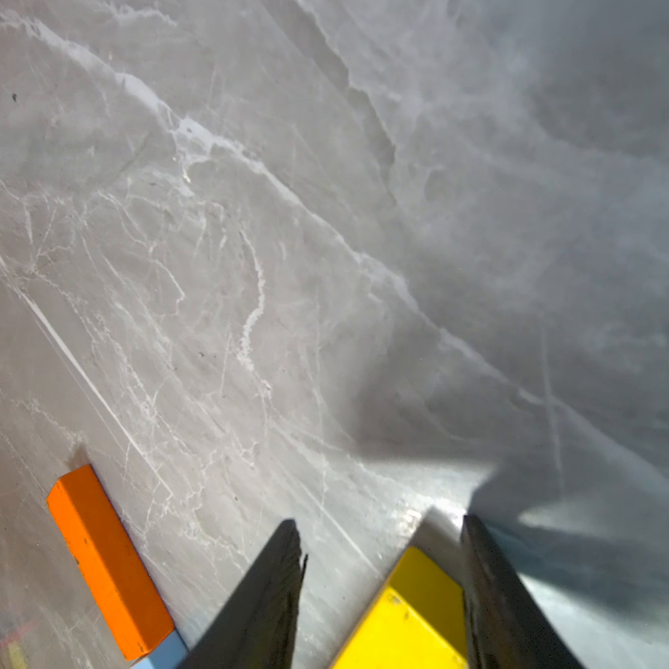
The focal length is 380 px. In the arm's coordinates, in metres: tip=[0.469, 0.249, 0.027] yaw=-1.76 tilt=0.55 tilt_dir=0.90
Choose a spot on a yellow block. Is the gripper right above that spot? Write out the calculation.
Yellow block: pixel (410, 630)
Going straight down, the gripper lands at: (404, 511)
Error right in the picture ≈ 0.009 m
Error up in the picture ≈ -0.020 m
Picture right, in the arm's axes = (cos(yaw), sin(yaw)) = (cos(-1.76), sin(-1.76)) = (-0.188, -0.982)
Picture up, in the arm's axes = (-sin(yaw), cos(yaw)) = (0.982, -0.188)
Move = error right · picture right + error up · picture up = 0.009 · (-0.188, -0.982) + (-0.020) · (0.982, -0.188) = (-0.021, -0.005) m
Target = tip + move = (0.469, 0.249) + (-0.021, -0.005) = (0.448, 0.244) m
Distance to move = √((-0.021)² + (-0.005)²) = 0.022 m
Lined up (within 0.02 m)? 0.022 ≥ 0.02, so no
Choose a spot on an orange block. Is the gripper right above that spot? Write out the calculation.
Orange block: pixel (97, 539)
Going straight down, the gripper lands at: (404, 511)
Error right in the picture ≈ -0.157 m
Error up in the picture ≈ -0.064 m
Picture right, in the arm's axes = (cos(yaw), sin(yaw)) = (cos(-1.76), sin(-1.76)) = (-0.188, -0.982)
Picture up, in the arm's axes = (-sin(yaw), cos(yaw)) = (0.982, -0.188)
Move = error right · picture right + error up · picture up = -0.157 · (-0.188, -0.982) + (-0.064) · (0.982, -0.188) = (-0.033, 0.166) m
Target = tip + move = (0.469, 0.249) + (-0.033, 0.166) = (0.436, 0.415) m
Distance to move = √((-0.033)² + 0.166²) = 0.169 m
Lined up (within 0.02 m)? 0.169 ≥ 0.02, so no
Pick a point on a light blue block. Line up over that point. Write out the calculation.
Light blue block: pixel (171, 646)
Going straight down, the gripper lands at: (404, 511)
Error right in the picture ≈ -0.119 m
Error up in the picture ≈ -0.109 m
Picture right, in the arm's axes = (cos(yaw), sin(yaw)) = (cos(-1.76), sin(-1.76)) = (-0.188, -0.982)
Picture up, in the arm's axes = (-sin(yaw), cos(yaw)) = (0.982, -0.188)
Move = error right · picture right + error up · picture up = -0.119 · (-0.188, -0.982) + (-0.109) · (0.982, -0.188) = (-0.085, 0.137) m
Target = tip + move = (0.469, 0.249) + (-0.085, 0.137) = (0.384, 0.386) m
Distance to move = √((-0.085)² + 0.137²) = 0.161 m
Lined up before moving (within 0.02 m)? 0.161 ≥ 0.02, so no
